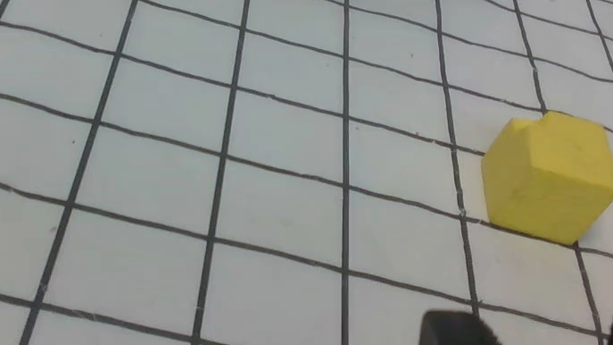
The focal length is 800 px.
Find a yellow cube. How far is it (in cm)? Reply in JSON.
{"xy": [550, 176], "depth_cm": 29.6}
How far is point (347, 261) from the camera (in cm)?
28.5
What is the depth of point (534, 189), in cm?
29.9
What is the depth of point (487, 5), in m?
0.444
